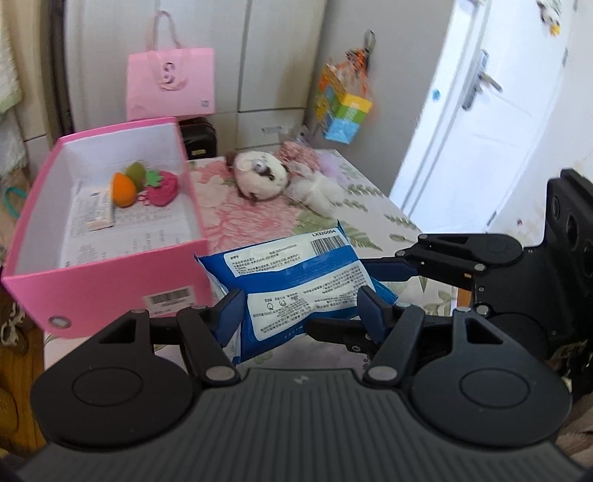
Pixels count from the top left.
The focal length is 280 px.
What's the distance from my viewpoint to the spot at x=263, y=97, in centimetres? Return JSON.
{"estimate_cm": 112.7}
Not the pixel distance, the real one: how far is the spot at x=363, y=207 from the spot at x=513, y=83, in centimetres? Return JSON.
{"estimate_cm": 90.3}
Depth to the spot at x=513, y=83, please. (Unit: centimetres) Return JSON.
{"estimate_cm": 70.5}
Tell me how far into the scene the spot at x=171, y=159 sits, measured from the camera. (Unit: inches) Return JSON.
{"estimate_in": 16.6}
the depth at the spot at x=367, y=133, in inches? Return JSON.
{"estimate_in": 37.1}
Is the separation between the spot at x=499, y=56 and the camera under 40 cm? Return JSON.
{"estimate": false}
